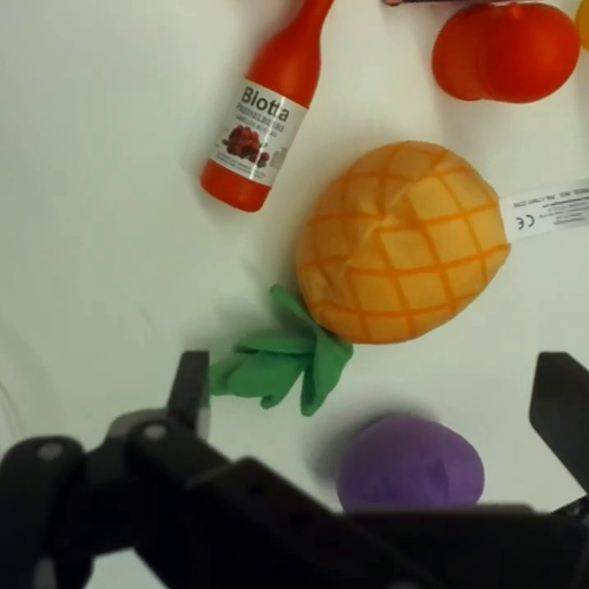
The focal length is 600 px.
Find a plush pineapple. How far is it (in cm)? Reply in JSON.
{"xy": [403, 248], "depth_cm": 25.3}
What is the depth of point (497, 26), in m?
0.26
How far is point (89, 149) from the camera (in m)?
0.28
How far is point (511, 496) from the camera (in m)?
0.43
